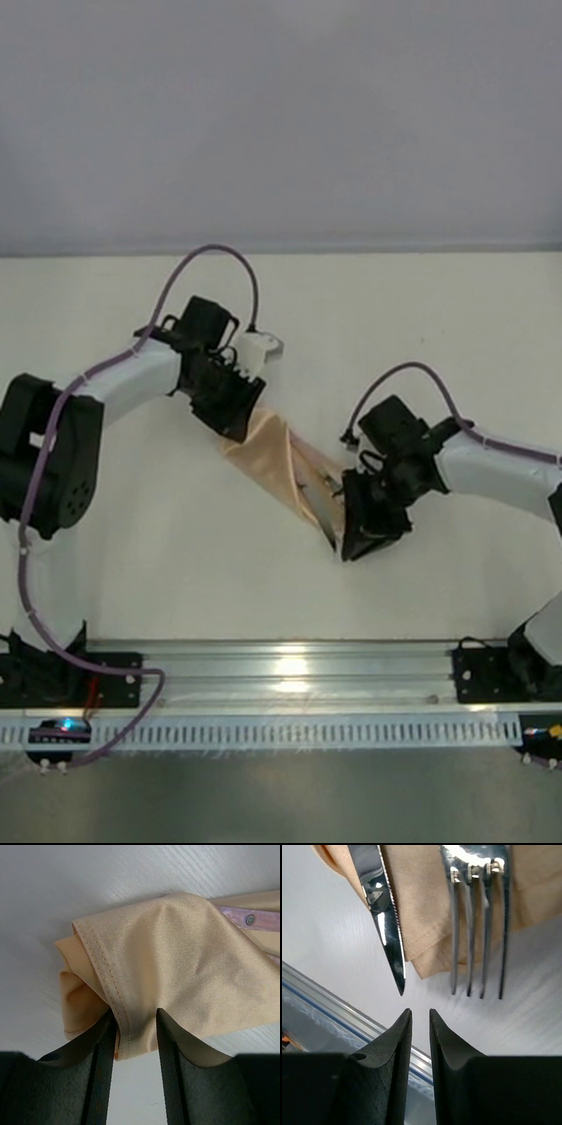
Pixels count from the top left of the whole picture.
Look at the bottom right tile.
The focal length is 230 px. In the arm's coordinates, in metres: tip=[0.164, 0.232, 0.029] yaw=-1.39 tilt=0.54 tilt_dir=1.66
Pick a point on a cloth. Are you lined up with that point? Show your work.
Cloth: at (422, 909)
Where the gripper would land: (433, 992)
Error right in the picture ≈ 0.002 m
Error up in the picture ≈ 0.074 m
Picture right, in the arm's axes = (cos(yaw), sin(yaw)) = (cos(-1.39), sin(-1.39)) = (0.180, -0.984)
Picture up, in the arm's axes = (-sin(yaw), cos(yaw)) = (0.984, 0.180)
Move = error right × picture right + error up × picture up = 0.002 × (0.180, -0.984) + 0.074 × (0.984, 0.180) = (0.073, 0.011) m
New position = tip + move = (0.164, 0.232) + (0.073, 0.011) = (0.237, 0.243) m
Length of the move = √(0.073² + 0.011²) = 0.074 m
Lined up (within 0.02 m)? 0.074 ≥ 0.02, so no
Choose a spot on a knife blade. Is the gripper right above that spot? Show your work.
Knife blade: at (385, 909)
Where the gripper would land: (433, 992)
Error right in the picture ≈ -0.015 m
Error up in the picture ≈ 0.071 m
Picture right, in the arm's axes = (cos(yaw), sin(yaw)) = (cos(-1.39), sin(-1.39)) = (0.180, -0.984)
Picture up, in the arm's axes = (-sin(yaw), cos(yaw)) = (0.984, 0.180)
Move = error right × picture right + error up × picture up = -0.015 × (0.180, -0.984) + 0.071 × (0.984, 0.180) = (0.067, 0.028) m
New position = tip + move = (0.164, 0.232) + (0.067, 0.028) = (0.231, 0.260) m
Length of the move = √(0.067² + 0.028²) = 0.073 m
Lined up (within 0.02 m)? 0.073 ≥ 0.02, so no
